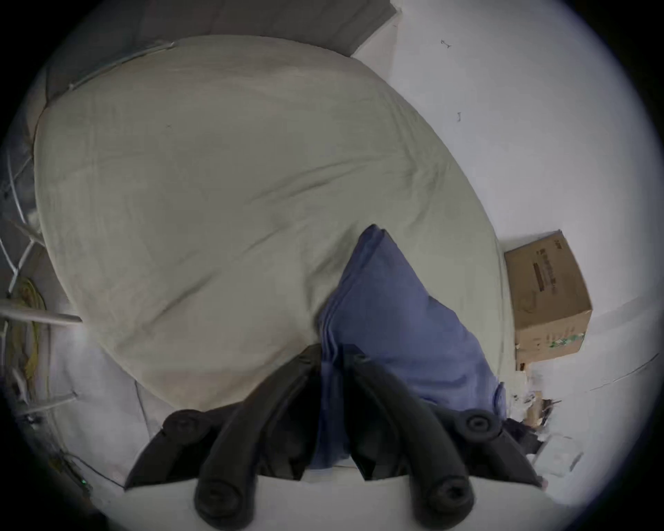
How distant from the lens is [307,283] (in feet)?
0.401

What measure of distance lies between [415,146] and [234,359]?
1.641 feet

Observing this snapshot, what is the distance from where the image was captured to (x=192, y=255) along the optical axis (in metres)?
0.086

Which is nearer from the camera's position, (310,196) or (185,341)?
(185,341)

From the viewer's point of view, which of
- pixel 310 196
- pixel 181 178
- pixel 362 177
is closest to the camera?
pixel 181 178

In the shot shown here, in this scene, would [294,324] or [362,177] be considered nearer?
[294,324]

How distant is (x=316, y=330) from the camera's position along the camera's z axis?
11.6 centimetres

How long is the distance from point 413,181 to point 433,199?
0.208ft

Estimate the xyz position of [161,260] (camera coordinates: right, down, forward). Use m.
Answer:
(-0.086, -0.003, 0.075)

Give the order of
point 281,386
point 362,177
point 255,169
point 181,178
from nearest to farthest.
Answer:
1. point 281,386
2. point 181,178
3. point 255,169
4. point 362,177

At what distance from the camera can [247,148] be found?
0.406 feet

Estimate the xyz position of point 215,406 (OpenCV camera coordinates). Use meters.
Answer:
(-0.058, 0.069, 0.070)

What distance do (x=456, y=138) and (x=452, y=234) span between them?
0.816 meters

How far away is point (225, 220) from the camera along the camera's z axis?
0.334ft

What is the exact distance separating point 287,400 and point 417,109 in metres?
1.143

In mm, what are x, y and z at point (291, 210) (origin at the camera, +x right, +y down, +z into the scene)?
(-28, -39, 131)

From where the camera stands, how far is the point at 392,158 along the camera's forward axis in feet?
0.871

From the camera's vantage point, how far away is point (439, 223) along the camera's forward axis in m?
0.294

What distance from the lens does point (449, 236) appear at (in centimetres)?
30.8

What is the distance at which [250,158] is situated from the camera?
0.123 m

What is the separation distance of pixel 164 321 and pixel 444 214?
411 mm

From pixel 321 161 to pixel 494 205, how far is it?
3.962 ft

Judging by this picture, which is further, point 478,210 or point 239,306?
point 478,210
